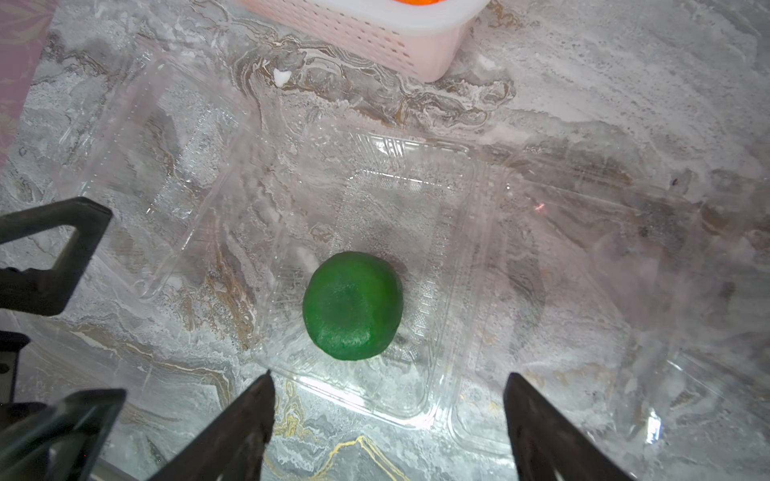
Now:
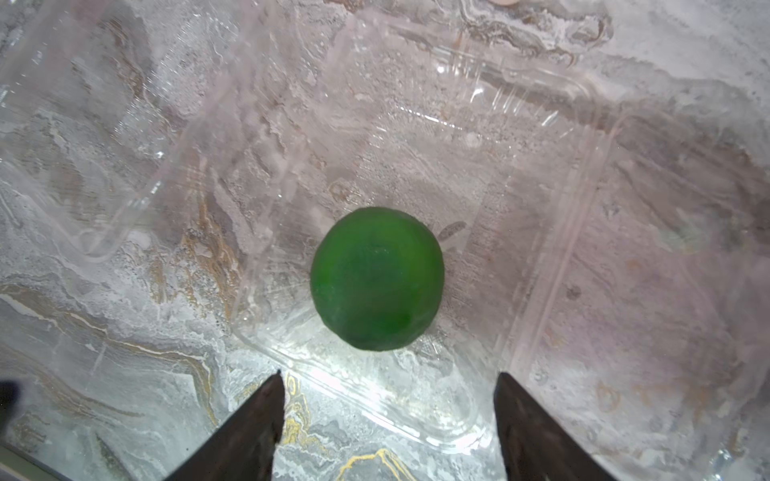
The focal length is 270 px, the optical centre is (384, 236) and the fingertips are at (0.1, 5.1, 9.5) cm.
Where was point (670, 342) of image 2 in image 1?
[580, 333]
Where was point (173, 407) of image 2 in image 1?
[202, 411]
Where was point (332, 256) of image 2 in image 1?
[316, 292]
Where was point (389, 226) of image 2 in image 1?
[354, 267]
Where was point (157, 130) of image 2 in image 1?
[184, 198]
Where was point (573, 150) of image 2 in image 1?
[491, 186]
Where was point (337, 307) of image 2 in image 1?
[320, 329]
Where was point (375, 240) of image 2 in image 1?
[345, 278]
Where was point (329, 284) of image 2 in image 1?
[314, 313]
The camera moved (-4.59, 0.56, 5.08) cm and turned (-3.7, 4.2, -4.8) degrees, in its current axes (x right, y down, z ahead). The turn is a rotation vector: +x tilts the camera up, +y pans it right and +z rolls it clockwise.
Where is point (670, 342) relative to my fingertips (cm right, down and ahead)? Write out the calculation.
Match in image 1: (580, 333)
Lens distortion: small
Without the rotation = (580, 333) rotated by (3.7, -4.2, 4.8) degrees = (540, 324)
Parallax in x = 540 - 670 = -130 px
Pixels from centre = 540 - 384 = 156 px
Depth = (focal length * move right - pixels from centre * move ahead) / parallax = (270 * (-4.59) - 156 * 5.08) / (-130) = (-1239.3 - 792.48) / (-130) = -2031.78 / (-130) = 15.6 cm
Right of the camera ≈ 16.5 cm
Down from the camera ≈ 5.7 cm
Offset = (right, down, depth) - fingertips = (16.5, 5.7, 15.6) - (0.1, 5.1, 9.5) = (16.4, 0.6, 6.1) cm
Between the fingers? no
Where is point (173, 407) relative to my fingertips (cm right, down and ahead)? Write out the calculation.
Match in image 1: (202, 411)
Lens distortion: small
Without the rotation = (202, 411) rotated by (3.7, -4.2, 4.8) degrees = (166, 379)
Parallax in y = 379 - 407 = -28 px
Pixels from centre = 379 - 236 = 143 px
Depth = (focal length * move down - pixels from centre * move ahead) / parallax = (270 * 0.56 - 143 * 5.08) / (-28) = (151.2 - 726.44) / (-28) = -575.24 / (-28) = 20.5 cm
Right of the camera ≈ -16.1 cm
Down from the camera ≈ 12.1 cm
Offset = (right, down, depth) - fingertips = (-16.1, 12.1, 20.5) - (0.1, 5.1, 9.5) = (-16.2, 7.0, 11.0) cm
Between the fingers? no
